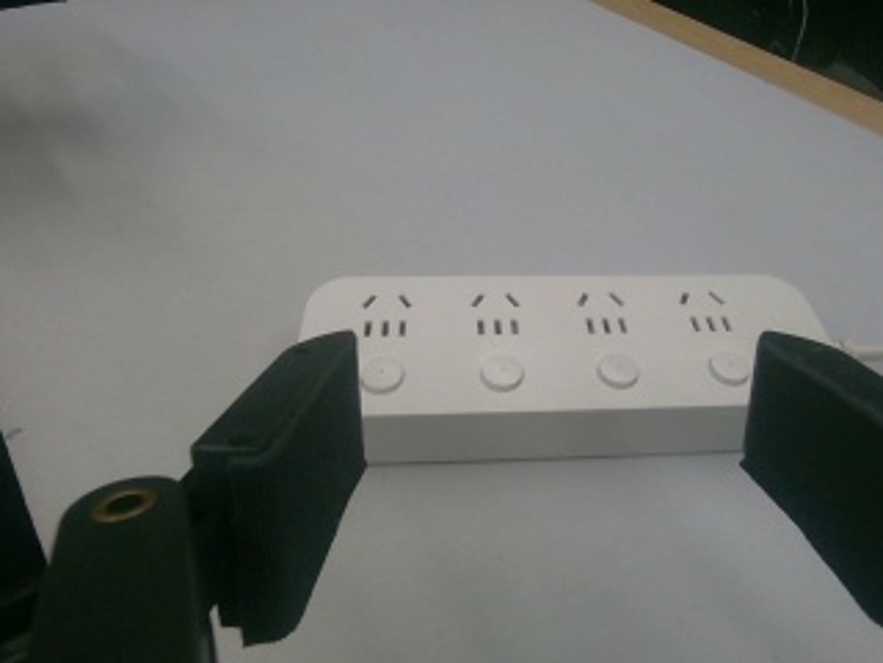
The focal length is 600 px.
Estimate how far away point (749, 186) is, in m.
0.35
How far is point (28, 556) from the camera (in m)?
0.19
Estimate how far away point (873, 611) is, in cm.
7.5
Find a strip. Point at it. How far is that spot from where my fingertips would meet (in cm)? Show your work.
Where the fingertips would meet: pixel (534, 377), depth: about 11.2 cm
Strip: pixel (553, 363), depth: about 21.3 cm
Forward = object depth - fingertip depth = 21.3 - 11.2 = 10.1 cm
Right of the fingertips: about 1.5 cm
Down from the fingertips: about 0.2 cm
Distance = sqrt(forward^2 + right^2 + down^2) = sqrt(10.1^2 + 1.5^2 + 0.2^2) = 10.2 cm
